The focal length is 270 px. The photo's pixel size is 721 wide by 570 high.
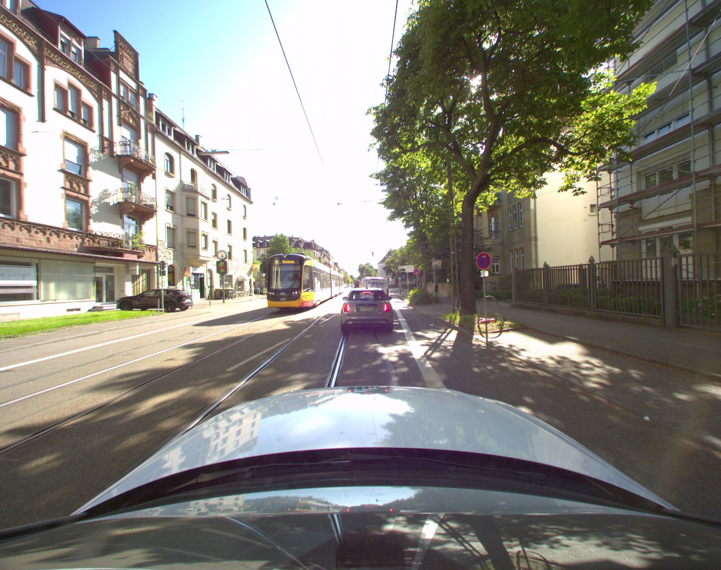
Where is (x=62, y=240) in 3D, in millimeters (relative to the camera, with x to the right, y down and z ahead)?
(-17950, -2485, 15988)

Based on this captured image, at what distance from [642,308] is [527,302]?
535 centimetres

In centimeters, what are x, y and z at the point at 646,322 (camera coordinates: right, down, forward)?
(827, 112, 794)

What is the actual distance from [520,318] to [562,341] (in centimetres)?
338

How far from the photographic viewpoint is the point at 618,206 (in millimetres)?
14746

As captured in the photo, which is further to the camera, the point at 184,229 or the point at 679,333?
the point at 184,229

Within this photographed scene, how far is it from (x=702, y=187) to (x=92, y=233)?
3267cm

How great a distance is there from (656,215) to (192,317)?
82.3 feet

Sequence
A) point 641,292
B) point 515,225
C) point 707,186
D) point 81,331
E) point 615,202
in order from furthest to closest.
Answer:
point 515,225
point 615,202
point 707,186
point 81,331
point 641,292

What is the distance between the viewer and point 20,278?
45.5 feet

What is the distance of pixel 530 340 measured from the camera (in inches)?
284

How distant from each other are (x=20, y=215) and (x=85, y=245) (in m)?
3.41

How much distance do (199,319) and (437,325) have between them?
39.1ft

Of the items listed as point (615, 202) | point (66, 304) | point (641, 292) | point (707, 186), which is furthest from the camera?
point (66, 304)

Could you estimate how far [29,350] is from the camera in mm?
7757

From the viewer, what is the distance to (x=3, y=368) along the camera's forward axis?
5.70m

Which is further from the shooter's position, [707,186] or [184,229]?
[184,229]

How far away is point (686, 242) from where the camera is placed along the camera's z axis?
13.5 metres

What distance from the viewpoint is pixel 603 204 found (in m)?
14.6

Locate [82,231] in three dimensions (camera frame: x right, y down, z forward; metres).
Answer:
(-18.24, -3.29, 17.41)

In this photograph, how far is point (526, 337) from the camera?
7579 millimetres

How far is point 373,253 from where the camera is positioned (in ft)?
134

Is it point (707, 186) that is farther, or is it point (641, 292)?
point (707, 186)
